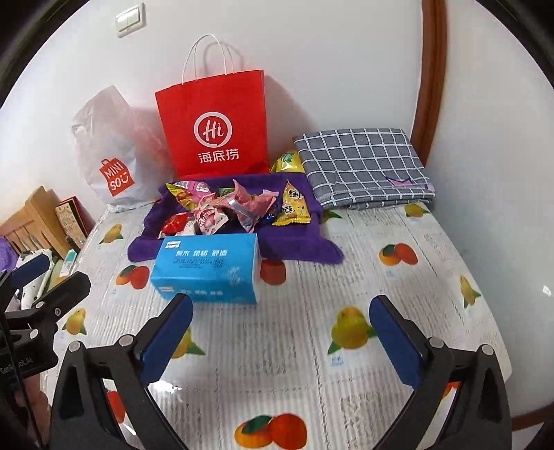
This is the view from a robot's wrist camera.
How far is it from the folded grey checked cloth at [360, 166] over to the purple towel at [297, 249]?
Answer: approximately 0.288 m
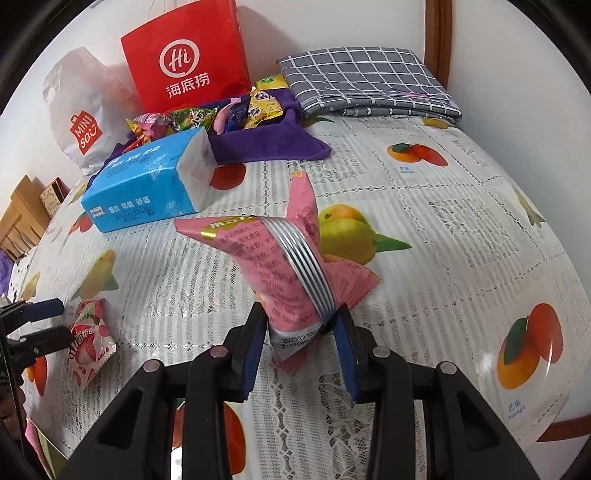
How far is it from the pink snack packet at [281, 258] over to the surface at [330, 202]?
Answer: approximately 0.122 m
